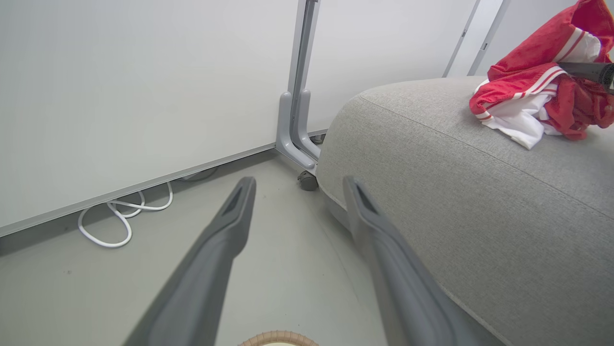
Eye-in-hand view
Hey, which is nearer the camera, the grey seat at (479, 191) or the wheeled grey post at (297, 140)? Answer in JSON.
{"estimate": "grey seat"}

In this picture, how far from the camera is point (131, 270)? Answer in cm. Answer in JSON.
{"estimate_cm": 43.9}

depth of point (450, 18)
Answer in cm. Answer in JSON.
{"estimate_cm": 107.8}

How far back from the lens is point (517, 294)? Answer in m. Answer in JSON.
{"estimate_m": 0.288}

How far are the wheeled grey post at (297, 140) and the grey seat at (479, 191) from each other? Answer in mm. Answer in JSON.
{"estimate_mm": 575}

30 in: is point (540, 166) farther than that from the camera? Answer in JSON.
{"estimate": false}

